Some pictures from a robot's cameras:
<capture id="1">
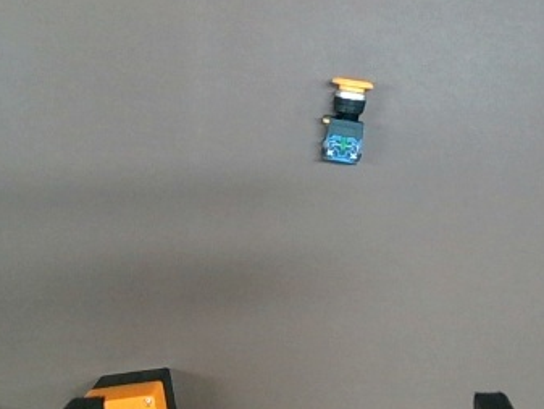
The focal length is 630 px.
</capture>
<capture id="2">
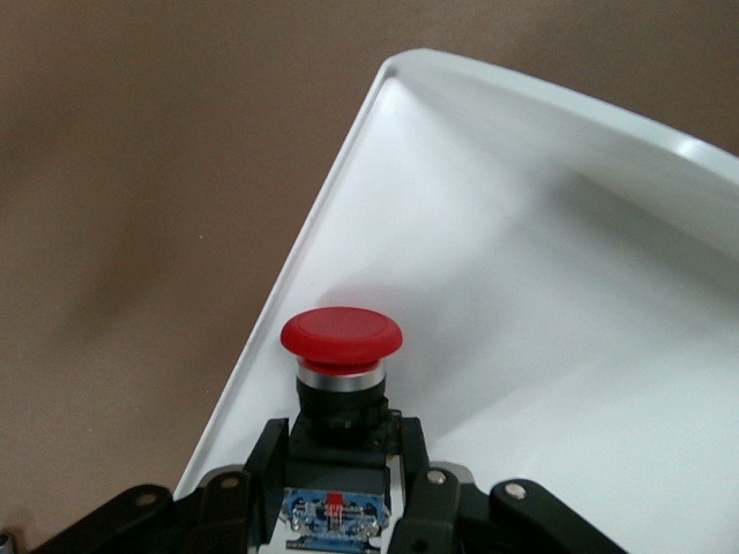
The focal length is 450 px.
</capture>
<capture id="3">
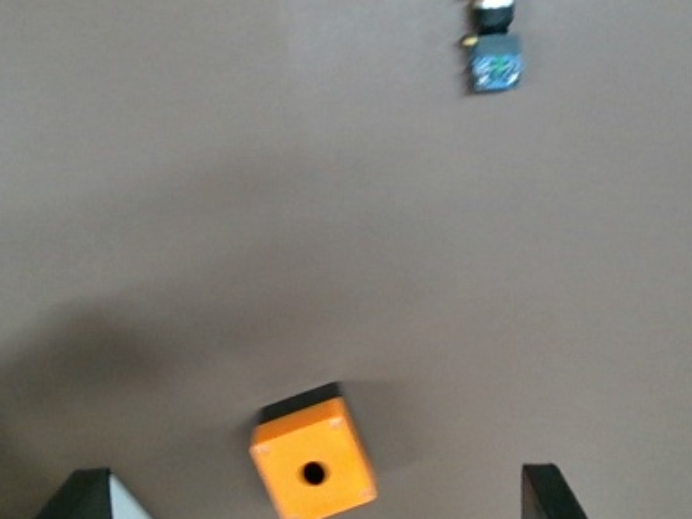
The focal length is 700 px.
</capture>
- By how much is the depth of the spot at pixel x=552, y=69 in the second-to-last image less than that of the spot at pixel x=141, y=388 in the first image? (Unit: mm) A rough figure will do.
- 324 millimetres
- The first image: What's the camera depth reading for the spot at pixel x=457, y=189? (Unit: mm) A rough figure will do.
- 595 millimetres
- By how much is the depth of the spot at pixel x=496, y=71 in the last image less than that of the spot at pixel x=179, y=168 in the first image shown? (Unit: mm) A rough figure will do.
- 113 millimetres
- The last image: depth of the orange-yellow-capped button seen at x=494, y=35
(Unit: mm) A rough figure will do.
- 497 millimetres
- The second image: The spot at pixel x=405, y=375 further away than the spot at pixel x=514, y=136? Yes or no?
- Yes
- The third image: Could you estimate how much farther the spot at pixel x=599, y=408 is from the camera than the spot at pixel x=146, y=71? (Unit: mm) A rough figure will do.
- 80 millimetres
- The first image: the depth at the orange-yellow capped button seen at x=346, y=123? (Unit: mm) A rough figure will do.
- 567 millimetres
